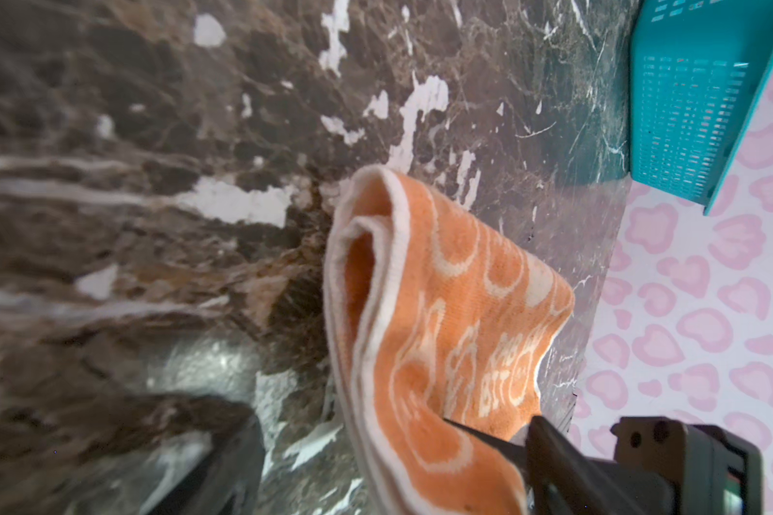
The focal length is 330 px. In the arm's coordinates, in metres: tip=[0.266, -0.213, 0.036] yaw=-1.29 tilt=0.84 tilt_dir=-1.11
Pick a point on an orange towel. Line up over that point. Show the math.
Orange towel: at (449, 310)
Going straight down, the gripper lands at: (321, 383)
Offset right in the picture ≈ 0.049 m
Offset up in the picture ≈ 0.013 m
Picture right, in the arm's axes = (cos(yaw), sin(yaw)) = (cos(-1.29), sin(-1.29)) = (0.277, -0.961)
Picture up, in the arm's axes = (-sin(yaw), cos(yaw)) = (0.961, 0.277)
Move = offset right × picture right + offset up × picture up = 0.049 × (0.277, -0.961) + 0.013 × (0.961, 0.277) = (0.026, -0.043) m
New position = tip + move = (0.266, -0.213) + (0.026, -0.043) = (0.292, -0.256) m
Length of the move = √(0.026² + (-0.043)²) = 0.050 m
Lined up already (within 0.02 m)? 0.050 ≥ 0.02, so no
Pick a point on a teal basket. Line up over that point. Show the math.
Teal basket: at (718, 7)
Going straight down, the gripper lands at: (321, 383)
Offset right in the picture ≈ 0.368 m
Offset up in the picture ≈ 0.170 m
Picture right, in the arm's axes = (cos(yaw), sin(yaw)) = (cos(-1.29), sin(-1.29)) = (0.277, -0.961)
Picture up, in the arm's axes = (-sin(yaw), cos(yaw)) = (0.961, 0.277)
Move = offset right × picture right + offset up × picture up = 0.368 × (0.277, -0.961) + 0.170 × (0.961, 0.277) = (0.265, -0.307) m
New position = tip + move = (0.266, -0.213) + (0.265, -0.307) = (0.531, -0.520) m
Length of the move = √(0.265² + (-0.307)²) = 0.406 m
Lined up already (within 0.02 m)? 0.406 ≥ 0.02, so no
